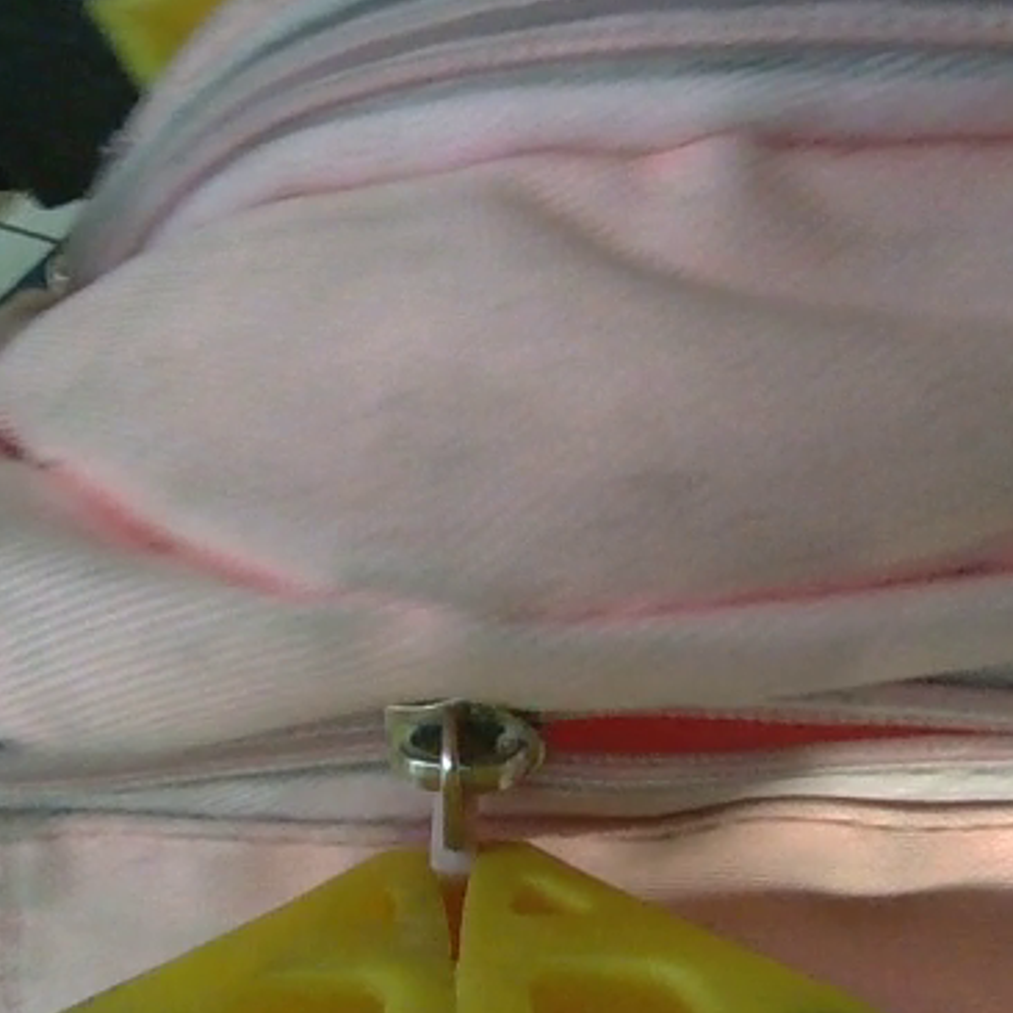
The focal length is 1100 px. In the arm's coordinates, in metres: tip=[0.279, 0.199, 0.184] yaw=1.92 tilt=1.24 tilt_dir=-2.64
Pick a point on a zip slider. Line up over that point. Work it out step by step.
Zip slider: at (460, 748)
Where the gripper would land: below the image
Error right in the image ≈ 0.007 m
Error up in the image ≈ 0.008 m
Image right, in the arm's axes = (cos(yaw), sin(yaw)) = (cos(1.92), sin(1.92)) = (-0.342, 0.940)
Image up, in the arm's axes = (-sin(yaw), cos(yaw)) = (-0.940, -0.342)
Move = error right × image right + error up × image up = 0.007 × (-0.342, 0.940) + 0.008 × (-0.940, -0.342) = (-0.010, 0.004) m
Target = tip + move = (0.279, 0.199) + (-0.010, 0.004) = (0.269, 0.203) m
Distance to move = √((-0.010)² + 0.004²) = 0.011 m
Already lined up (within 0.02 m)? 0.011 < 0.02, so yes
